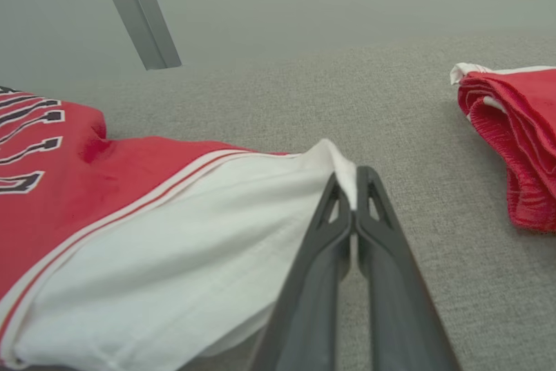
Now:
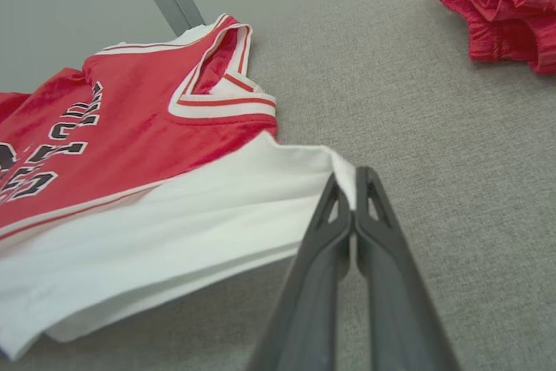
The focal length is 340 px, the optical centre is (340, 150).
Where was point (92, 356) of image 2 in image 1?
out of view
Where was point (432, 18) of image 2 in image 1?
[453, 134]
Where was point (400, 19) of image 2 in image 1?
[415, 126]
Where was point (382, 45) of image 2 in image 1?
[394, 164]
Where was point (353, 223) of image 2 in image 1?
on the gripper
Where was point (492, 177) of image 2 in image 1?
out of view
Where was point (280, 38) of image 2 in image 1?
[264, 116]
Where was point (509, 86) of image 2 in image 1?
out of view
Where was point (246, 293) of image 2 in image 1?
out of view
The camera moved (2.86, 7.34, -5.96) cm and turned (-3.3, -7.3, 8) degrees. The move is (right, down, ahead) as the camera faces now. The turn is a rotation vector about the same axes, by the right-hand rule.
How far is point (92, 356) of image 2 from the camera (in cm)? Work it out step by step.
In image 1: out of view, so can't triangulate
Estimated depth ≈ 15.8 cm
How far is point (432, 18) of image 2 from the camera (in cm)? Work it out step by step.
In image 1: (453, 134)
Lens distortion: small
Corrected for the turn = (453, 134) rotated by (3.3, 7.3, -8) degrees = (499, 93)
Shift in y = 93 - 18 = 75 px
Pixels from centre = 93 - 150 = -57 px
Depth = (focal length · move down - pixels from centre · move ahead) / shift = (340 · 7.34 - (-57) · (-5.96)) / 75 = (2495.6 - 339.72) / 75 = 2155.88 / 75 = 28.7 cm
